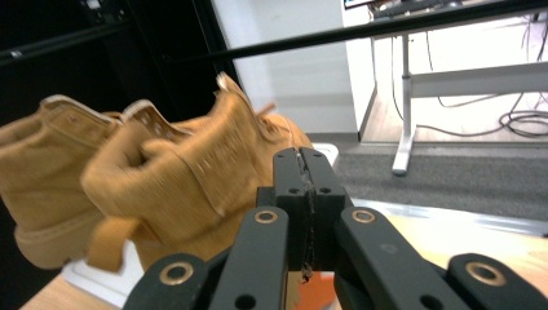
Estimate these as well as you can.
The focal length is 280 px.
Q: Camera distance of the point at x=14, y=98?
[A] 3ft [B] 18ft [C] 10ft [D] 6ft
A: A
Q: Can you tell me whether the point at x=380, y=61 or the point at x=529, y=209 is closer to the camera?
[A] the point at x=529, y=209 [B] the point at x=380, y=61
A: A
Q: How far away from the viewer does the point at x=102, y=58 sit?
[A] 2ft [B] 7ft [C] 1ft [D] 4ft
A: D
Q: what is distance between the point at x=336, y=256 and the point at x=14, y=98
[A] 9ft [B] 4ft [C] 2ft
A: B
